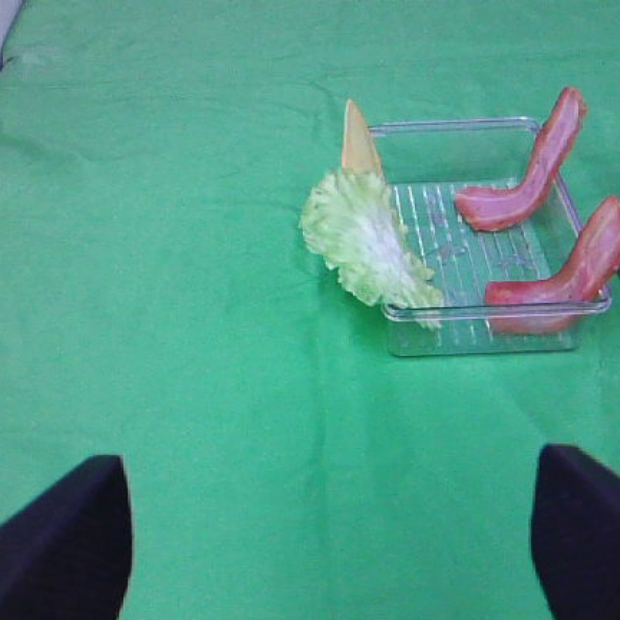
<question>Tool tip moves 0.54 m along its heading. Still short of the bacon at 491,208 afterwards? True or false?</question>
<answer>false</answer>
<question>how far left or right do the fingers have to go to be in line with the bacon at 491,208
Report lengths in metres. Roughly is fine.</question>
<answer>right by 0.13</answer>
